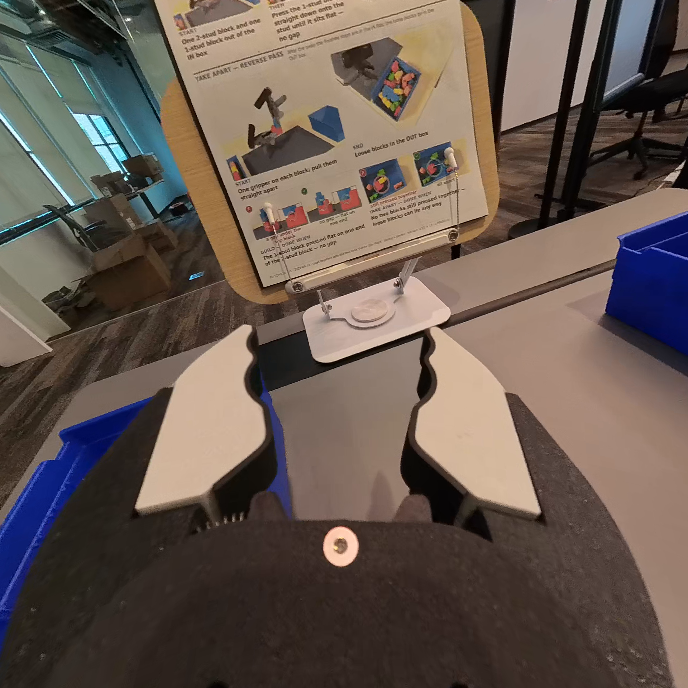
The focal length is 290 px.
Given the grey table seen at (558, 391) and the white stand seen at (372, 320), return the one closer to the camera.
the grey table

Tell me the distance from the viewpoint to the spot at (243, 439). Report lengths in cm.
about 7.2 cm

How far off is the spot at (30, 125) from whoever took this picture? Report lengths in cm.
about 381.7 cm

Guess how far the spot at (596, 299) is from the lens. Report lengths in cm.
about 40.0 cm

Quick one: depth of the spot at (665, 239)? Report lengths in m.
about 0.336 m

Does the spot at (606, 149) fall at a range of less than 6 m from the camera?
yes

